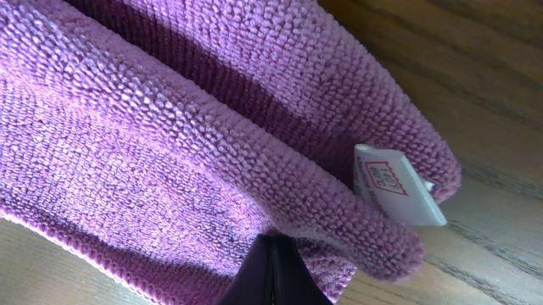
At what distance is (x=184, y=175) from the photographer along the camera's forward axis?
0.290 feet

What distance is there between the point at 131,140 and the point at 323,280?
0.079 meters

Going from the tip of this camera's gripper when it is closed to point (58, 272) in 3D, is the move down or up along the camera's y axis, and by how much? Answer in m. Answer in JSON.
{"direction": "down", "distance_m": 0.024}

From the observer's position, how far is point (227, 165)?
0.227ft

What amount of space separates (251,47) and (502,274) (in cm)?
10.8

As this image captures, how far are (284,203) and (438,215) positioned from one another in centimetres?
3.7

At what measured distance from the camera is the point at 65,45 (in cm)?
6.3

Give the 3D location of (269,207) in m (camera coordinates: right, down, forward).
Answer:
(0.000, 0.015, 0.073)

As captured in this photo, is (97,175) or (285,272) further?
(97,175)

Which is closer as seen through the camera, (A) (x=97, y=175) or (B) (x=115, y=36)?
(B) (x=115, y=36)

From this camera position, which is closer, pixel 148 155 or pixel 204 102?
pixel 204 102

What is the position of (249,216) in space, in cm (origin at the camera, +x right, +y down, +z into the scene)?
(-0.6, 2.1, 8.8)

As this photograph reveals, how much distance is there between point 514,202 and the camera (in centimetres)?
7.8

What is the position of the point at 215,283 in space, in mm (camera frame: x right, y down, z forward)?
(-21, 51, 106)

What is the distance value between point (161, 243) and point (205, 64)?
0.228 ft

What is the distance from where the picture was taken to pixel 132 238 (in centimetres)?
10.3

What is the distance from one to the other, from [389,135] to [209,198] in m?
0.057

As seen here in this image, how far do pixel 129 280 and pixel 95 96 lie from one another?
2.96 inches

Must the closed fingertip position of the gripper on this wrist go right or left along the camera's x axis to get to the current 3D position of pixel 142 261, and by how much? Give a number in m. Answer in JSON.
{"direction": "left", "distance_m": 0.049}

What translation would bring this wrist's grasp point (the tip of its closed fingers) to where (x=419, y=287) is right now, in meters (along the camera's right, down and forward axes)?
(0.055, 0.015, 0.005)

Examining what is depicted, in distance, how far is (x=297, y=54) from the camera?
64 millimetres

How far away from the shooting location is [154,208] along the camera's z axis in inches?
3.80

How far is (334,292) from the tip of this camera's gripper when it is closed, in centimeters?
2.7

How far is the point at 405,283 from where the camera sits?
3.94 inches

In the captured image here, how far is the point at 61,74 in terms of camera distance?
0.212 feet
